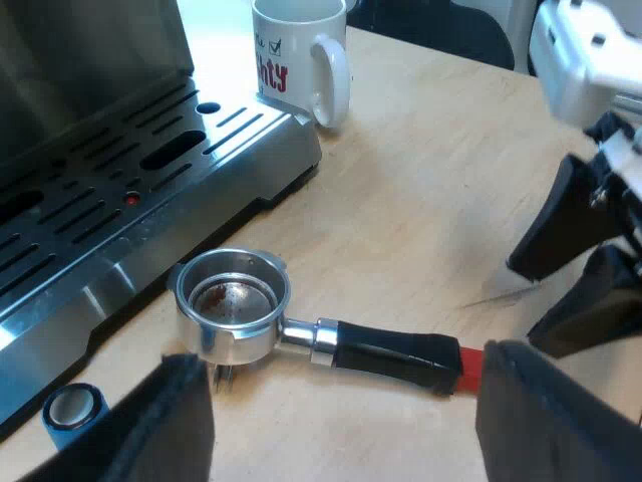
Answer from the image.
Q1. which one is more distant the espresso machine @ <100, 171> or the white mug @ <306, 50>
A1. The white mug

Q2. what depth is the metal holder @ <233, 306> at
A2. About 33.3 cm

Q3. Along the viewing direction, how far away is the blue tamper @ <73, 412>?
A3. About 25.4 cm

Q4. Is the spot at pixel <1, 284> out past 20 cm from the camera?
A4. Yes

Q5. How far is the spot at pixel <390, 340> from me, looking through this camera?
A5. About 33.3 cm

